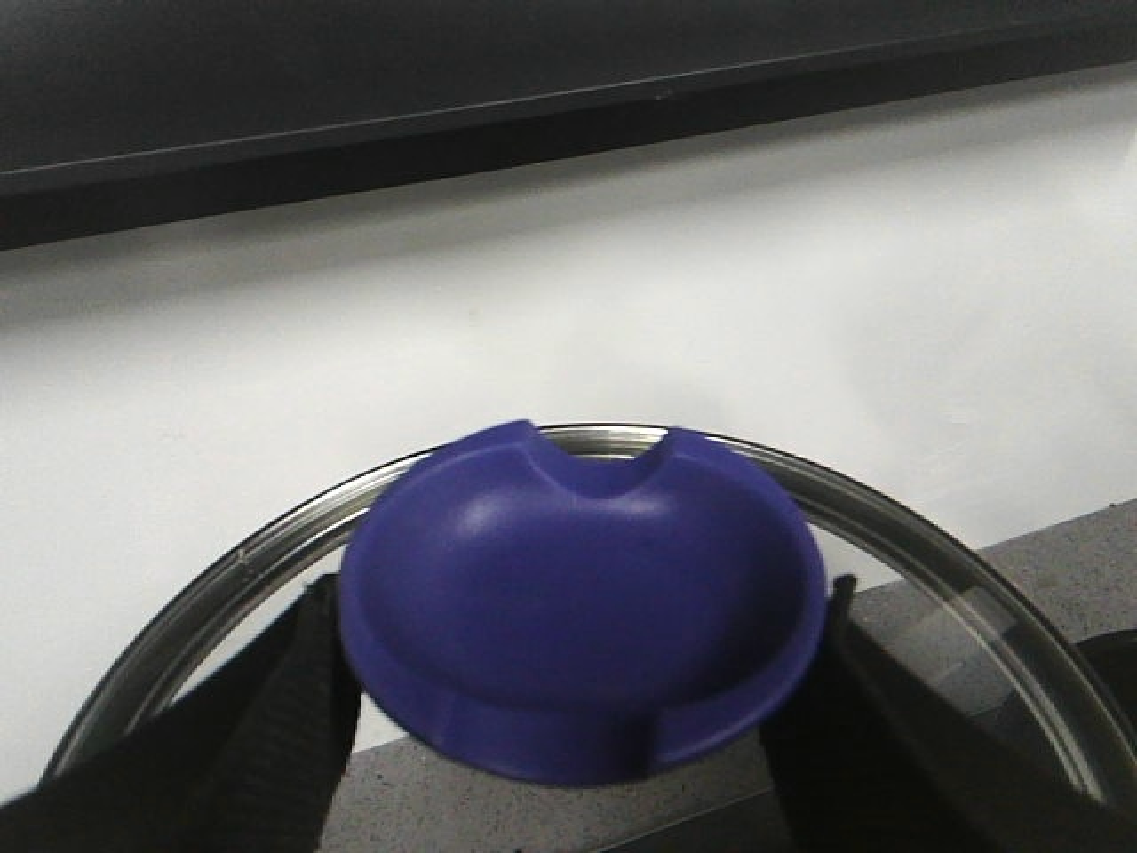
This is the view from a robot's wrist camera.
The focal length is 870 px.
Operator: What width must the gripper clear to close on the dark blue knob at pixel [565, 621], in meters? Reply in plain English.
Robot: Best guess: 0.053 m.
